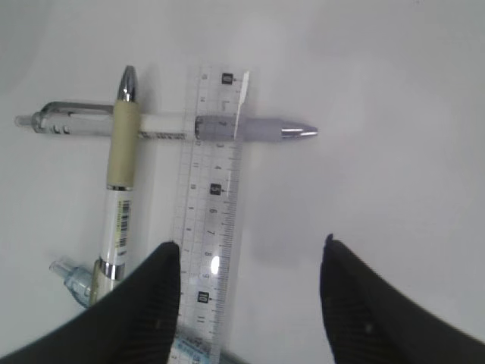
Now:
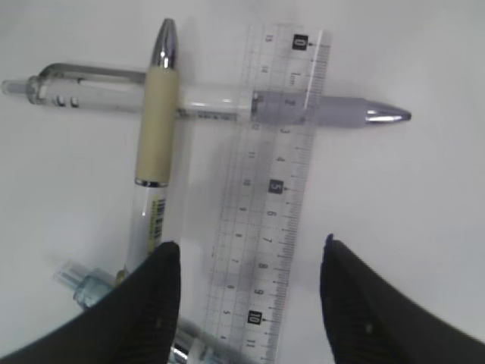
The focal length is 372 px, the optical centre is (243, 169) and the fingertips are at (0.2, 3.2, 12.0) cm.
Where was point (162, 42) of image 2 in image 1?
[125, 82]
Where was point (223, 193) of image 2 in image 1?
[176, 196]
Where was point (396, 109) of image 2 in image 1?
[306, 126]
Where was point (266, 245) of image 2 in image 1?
[210, 237]
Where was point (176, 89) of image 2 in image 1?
[137, 116]
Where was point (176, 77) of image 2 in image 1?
[137, 108]
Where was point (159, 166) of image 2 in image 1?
[124, 174]
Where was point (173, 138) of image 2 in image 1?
[135, 153]
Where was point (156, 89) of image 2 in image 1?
[121, 117]
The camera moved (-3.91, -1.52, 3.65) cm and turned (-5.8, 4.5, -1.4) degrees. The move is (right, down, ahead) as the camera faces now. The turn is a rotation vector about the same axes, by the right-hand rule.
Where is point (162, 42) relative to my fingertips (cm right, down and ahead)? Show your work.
Same point in image 1: (125, 82)
Lens distortion: small
Without the rotation = (125, 82) rotated by (5.8, -4.5, 1.4) degrees = (91, 35)
Shift in x = 91 - 162 = -71 px
Pixels from centre = 91 - 243 = -152 px
Depth = (focal length * move right - pixels from centre * move ahead) / shift = (372 * (-3.91) - (-152) * 3.65) / (-71) = (-1454.52 - (-554.8)) / (-71) = -899.72 / (-71) = 12.7 cm
Right of the camera = (x - centre x) * depth / focal length = (162 - 243) * 12.7 / 372 = -2.8 cm
Down from the camera = (y - centre y) * depth / focal length = (42 - 169) * 12.7 / 372 = -4.3 cm
Offset = (right, down, depth) - fingertips = (-2.8, -4.3, 12.7) - (0.2, 3.2, 12.0) = (-3.0, -7.5, 0.7) cm
Is that point where the fingertips would close? no
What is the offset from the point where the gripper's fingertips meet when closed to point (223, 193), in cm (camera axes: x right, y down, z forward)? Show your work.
Same point in image 1: (176, 196)
Lens distortion: small
Without the rotation = (176, 196) rotated by (5.8, -4.5, 1.4) degrees = (145, 156)
Shift in x = 145 - 223 = -78 px
Pixels from centre = 145 - 243 = -98 px
Depth = (focal length * move right - pixels from centre * move ahead) / shift = (372 * (-3.91) - (-98) * 3.65) / (-78) = (-1454.52 - (-357.7)) / (-78) = -1096.82 / (-78) = 14.1 cm
Right of the camera = (x - centre x) * depth / focal length = (223 - 243) * 14.1 / 372 = -0.8 cm
Down from the camera = (y - centre y) * depth / focal length = (193 - 169) * 14.1 / 372 = 0.9 cm
Offset = (right, down, depth) - fingertips = (-0.8, 0.9, 14.1) - (0.2, 3.2, 12.0) = (-1.0, -2.3, 2.1) cm
Is that point where the fingertips would close? no
